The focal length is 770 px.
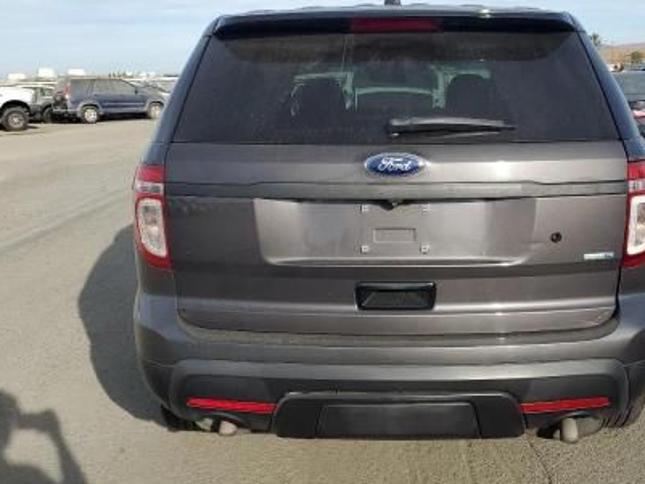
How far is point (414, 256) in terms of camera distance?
2652 mm

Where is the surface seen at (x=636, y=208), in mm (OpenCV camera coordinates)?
(1111, -120, 2652)

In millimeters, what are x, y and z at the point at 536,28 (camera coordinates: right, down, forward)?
(812, -814, 2875)

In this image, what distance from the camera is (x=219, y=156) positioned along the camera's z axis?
2729mm

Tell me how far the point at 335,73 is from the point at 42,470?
83.3 inches

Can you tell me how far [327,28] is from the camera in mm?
2935

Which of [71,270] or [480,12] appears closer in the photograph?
[480,12]

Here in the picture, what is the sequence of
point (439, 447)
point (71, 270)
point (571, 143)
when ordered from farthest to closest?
point (71, 270), point (439, 447), point (571, 143)

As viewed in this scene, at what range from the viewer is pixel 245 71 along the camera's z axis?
2.91 meters

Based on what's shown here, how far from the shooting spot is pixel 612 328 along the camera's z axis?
2.69m

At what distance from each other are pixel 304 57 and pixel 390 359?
1168 mm

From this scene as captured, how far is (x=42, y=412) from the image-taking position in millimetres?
3981

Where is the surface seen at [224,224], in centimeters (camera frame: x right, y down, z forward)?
(-34, -6, 274)

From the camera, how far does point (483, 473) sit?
3245 millimetres

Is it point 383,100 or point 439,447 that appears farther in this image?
point 439,447

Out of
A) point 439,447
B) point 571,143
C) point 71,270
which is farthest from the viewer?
point 71,270

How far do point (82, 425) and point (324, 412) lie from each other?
62.6 inches

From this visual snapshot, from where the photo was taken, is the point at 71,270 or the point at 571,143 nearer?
the point at 571,143

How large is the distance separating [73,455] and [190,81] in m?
1.78

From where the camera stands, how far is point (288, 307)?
109 inches

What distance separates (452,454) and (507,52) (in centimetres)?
176

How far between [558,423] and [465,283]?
0.69m

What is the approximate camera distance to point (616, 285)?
8.91 feet
